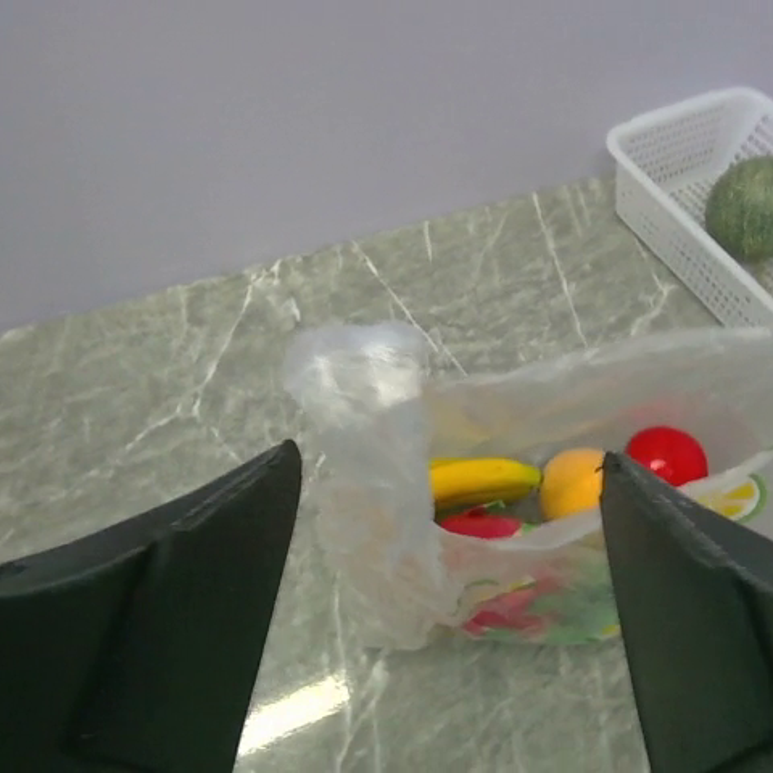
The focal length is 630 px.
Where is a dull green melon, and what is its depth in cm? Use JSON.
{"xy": [760, 205], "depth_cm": 67.9}
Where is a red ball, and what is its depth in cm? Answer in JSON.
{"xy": [667, 451], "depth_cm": 43.5}
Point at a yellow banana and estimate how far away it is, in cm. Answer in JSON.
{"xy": [461, 482], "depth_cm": 47.4}
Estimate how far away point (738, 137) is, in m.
0.822
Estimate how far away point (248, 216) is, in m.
0.637
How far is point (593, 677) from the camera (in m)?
0.511
